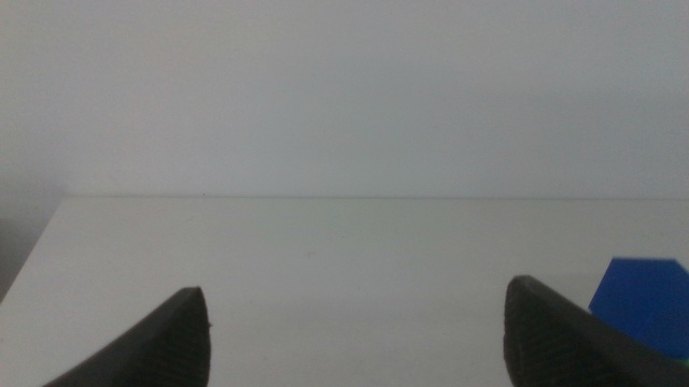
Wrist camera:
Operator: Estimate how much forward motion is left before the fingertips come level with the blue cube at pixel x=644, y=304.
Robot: 18.4 cm
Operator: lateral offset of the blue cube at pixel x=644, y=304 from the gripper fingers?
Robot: right by 20.1 cm
